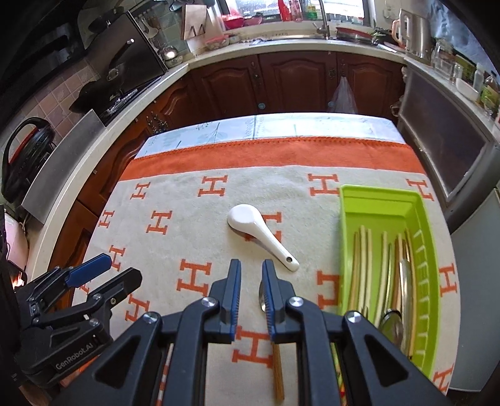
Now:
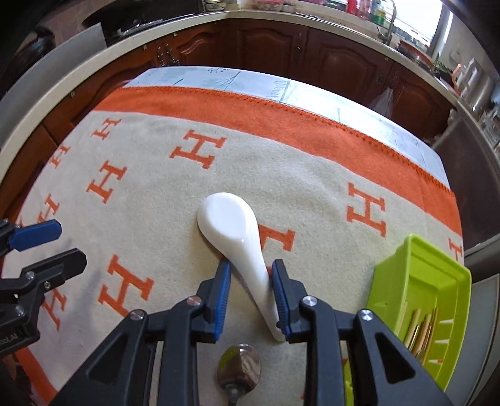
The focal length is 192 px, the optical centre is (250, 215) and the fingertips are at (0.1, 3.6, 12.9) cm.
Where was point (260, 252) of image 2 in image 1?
[266, 226]
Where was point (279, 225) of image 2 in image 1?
[271, 211]
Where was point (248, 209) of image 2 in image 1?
[254, 208]
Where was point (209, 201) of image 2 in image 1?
[232, 211]
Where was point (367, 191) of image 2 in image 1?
[321, 174]
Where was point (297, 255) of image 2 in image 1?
[285, 223]
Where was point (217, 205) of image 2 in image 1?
[237, 212]
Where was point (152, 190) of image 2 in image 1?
[194, 217]
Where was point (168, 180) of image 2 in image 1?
[202, 209]
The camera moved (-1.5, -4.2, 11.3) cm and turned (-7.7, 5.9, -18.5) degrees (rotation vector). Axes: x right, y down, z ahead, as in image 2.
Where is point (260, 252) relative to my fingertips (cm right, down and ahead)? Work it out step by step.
Same point in image 1: (266, 226)
Lens distortion: small
Corrected for the turn = (266, 226) rotated by (7.7, -5.9, 18.5) degrees = (246, 202)
Parallax in y = 202 - 252 = -50 px
Pixels from centre = 202 - 215 = -13 px
Depth = (focal length * move down - pixels from centre * move ahead) / parallax = (192 * (-4.2) - (-13) * 11.3) / (-50) = (-806.4 - (-146.9)) / (-50) = -659.5 / (-50) = 13.2 cm
Right of the camera = (x - centre x) * depth / focal length = (260 - 250) * 13.2 / 192 = 0.7 cm
Down from the camera = (y - centre y) * depth / focal length = (252 - 215) * 13.2 / 192 = 2.5 cm
Offset = (right, down, depth) - fingertips = (0.7, 2.5, 13.2) - (0.1, 3.6, 12.9) = (0.6, -1.1, 0.3) cm
If I closed now, would that point be between the fingertips? maybe
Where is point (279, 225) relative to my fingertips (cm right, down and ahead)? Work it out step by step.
Same point in image 1: (271, 211)
Lens distortion: small
Corrected for the turn = (271, 211) rotated by (7.7, -5.9, 18.5) degrees = (256, 189)
Parallax in y = 189 - 225 = -36 px
Pixels from centre = 189 - 215 = -26 px
Depth = (focal length * move down - pixels from centre * move ahead) / parallax = (192 * (-4.2) - (-26) * 11.3) / (-36) = (-806.4 - (-293.8)) / (-36) = -512.6 / (-36) = 14.2 cm
Right of the camera = (x - centre x) * depth / focal length = (279 - 250) * 14.2 / 192 = 2.1 cm
Down from the camera = (y - centre y) * depth / focal length = (225 - 215) * 14.2 / 192 = 0.7 cm
Offset = (right, down, depth) - fingertips = (2.1, 0.7, 14.2) - (0.1, 3.6, 12.9) = (2.0, -2.9, 1.3) cm
If I closed now, would that point be between the fingertips? no
